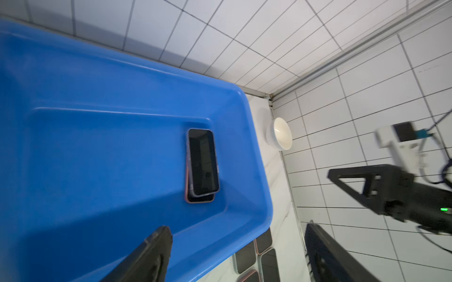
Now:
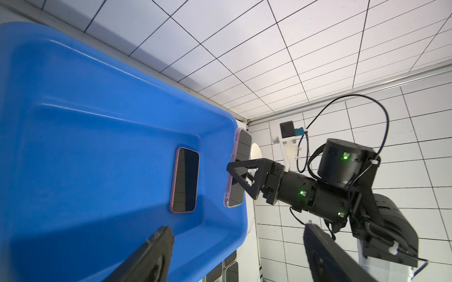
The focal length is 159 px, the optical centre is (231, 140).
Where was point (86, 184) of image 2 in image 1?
[93, 177]
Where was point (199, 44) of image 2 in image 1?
[182, 11]
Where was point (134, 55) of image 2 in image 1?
[127, 48]
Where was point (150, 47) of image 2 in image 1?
[137, 33]
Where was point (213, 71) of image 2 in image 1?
[211, 42]
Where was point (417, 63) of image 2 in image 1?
out of view
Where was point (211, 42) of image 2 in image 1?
[193, 5]
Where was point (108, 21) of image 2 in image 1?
[87, 15]
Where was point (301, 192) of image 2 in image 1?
moved
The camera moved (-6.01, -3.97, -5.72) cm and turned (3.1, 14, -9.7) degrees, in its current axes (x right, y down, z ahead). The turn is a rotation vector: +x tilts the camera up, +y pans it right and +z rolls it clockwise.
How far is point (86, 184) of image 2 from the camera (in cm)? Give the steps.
Same point in image 1: (93, 177)
Lens distortion: small
Without the rotation = (93, 177) rotated by (-3.1, -14, 9.7) degrees = (-6, 164)
Parallax in x = -6 − 86 = -92 px
Pixels from centre = -6 − 231 = -237 px
Depth = (focal length × move right − pixels from centre × move ahead) / parallax = (159 × (-6.01) − (-237) × (-5.72)) / (-92) = (-955.59 − 1355.64) / (-92) = -2311.23 / (-92) = 25.1 cm
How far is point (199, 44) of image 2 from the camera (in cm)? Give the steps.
Same point in image 1: (182, 11)
Lens distortion: small, but non-square pixels can throw off triangulation
Depth by eye ≈ 35.6 cm
